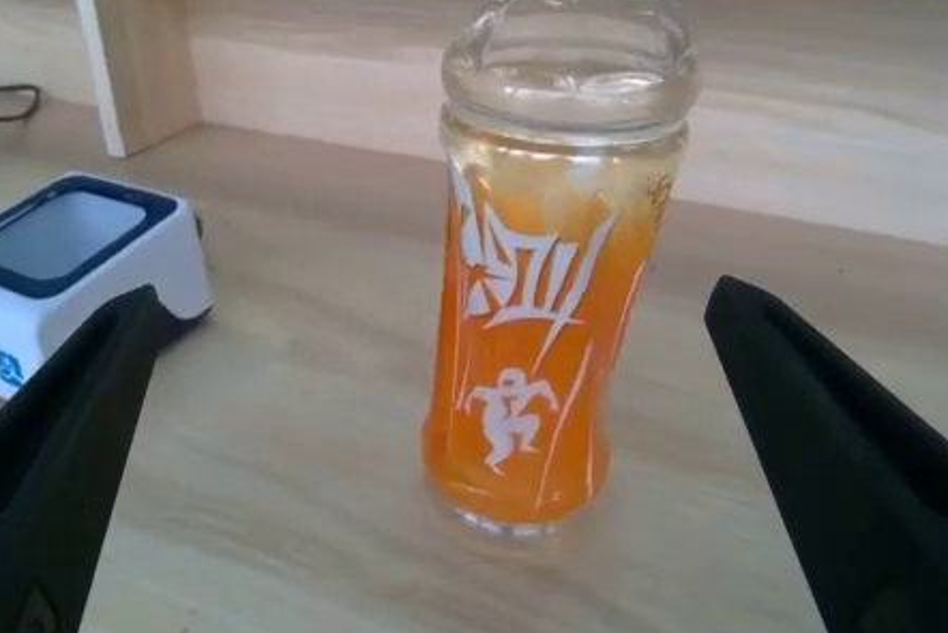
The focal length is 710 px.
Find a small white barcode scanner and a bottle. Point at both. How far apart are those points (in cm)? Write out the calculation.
Small white barcode scanner: pixel (97, 237), depth ~ 32.0 cm
Bottle: pixel (569, 65), depth ~ 16.2 cm
Offset across the image ~ 17.5 cm
Depth offset = 32.0 - 16.2 = 15.8 cm
Total distance = sqrt(offset across the image**2 + depth offset**2) = sqrt(17.5**2 + 15.8**2) = 23.6 cm
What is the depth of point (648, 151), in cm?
17.0
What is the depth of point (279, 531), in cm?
25.7
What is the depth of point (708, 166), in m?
0.460
